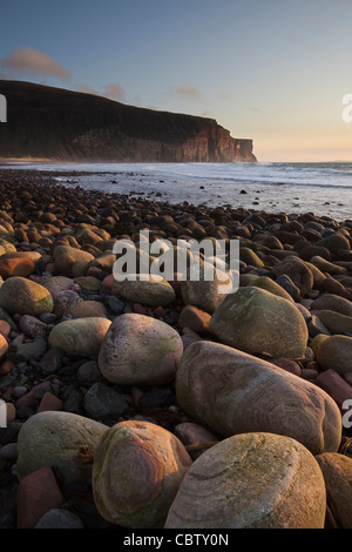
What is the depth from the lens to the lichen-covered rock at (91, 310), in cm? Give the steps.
Edge pixels: (71, 310), (106, 309)
True span parallel to the image plane ≈ 31.4 cm
Span in the image = √((106 - 71)² + (310 - 309)²) = 35 px
Focal length ≈ 350 px
Distance = focal length · true span / span in the image = 350 · 31.4 / 35 = 314.0 cm
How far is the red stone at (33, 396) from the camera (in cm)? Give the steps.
Edge pixels: (17, 408), (49, 381)
True span parallel to the image plane ≈ 25.3 cm
Span in the image = √((49 - 17)² + (408 - 381)²) = 42 px
Distance = focal length · true span / span in the image = 350 · 25.3 / 42 = 210.8 cm
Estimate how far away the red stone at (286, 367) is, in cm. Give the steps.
Edge pixels: (270, 361), (301, 376)
True span parallel to the image plane ≈ 23.6 cm
Span in the image = √((301 - 270)² + (376 - 361)²) = 34 px
Distance = focal length · true span / span in the image = 350 · 23.6 / 34 = 242.9 cm
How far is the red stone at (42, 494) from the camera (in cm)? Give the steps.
Edge pixels: (34, 472), (33, 528)
True span parallel to the image plane ≈ 22.5 cm
Span in the image = √((34 - 33)² + (528 - 472)²) = 56 px
Distance = focal length · true span / span in the image = 350 · 22.5 / 56 = 140.6 cm
